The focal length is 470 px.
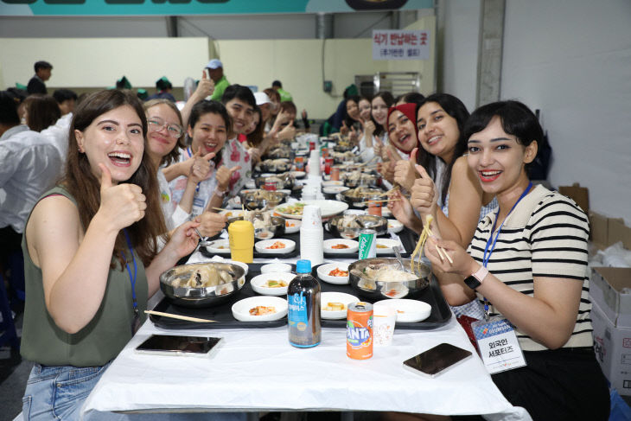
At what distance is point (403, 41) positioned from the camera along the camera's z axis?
731cm

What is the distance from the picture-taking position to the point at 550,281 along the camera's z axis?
55.1 inches

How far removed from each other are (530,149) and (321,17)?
9864 mm

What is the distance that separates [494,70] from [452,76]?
1.86 metres

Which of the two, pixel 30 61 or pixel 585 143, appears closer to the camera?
pixel 585 143

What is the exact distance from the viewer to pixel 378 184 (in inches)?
150

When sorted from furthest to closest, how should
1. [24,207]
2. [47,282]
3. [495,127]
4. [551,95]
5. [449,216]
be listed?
[551,95] > [24,207] > [449,216] > [495,127] > [47,282]

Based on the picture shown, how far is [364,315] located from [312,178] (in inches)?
129

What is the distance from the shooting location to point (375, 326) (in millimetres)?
1258

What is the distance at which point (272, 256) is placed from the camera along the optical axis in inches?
79.7

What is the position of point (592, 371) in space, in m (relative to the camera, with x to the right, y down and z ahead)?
(0.86, 0.50, 1.45)

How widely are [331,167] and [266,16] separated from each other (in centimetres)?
773

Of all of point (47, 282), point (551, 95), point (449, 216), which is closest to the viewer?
point (47, 282)

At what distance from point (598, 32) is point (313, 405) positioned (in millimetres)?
3543

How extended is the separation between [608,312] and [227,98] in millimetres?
3214

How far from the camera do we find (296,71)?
1036 cm

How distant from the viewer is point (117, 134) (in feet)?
4.87

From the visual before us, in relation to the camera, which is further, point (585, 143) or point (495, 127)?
point (585, 143)

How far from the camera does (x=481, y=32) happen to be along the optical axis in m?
5.62

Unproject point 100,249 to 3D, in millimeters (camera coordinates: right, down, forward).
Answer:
(-560, 101, 1213)

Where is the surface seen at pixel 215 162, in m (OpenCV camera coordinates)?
(-0.77, -0.37, 3.60)

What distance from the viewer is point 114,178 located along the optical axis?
147cm

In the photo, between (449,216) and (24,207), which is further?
(24,207)
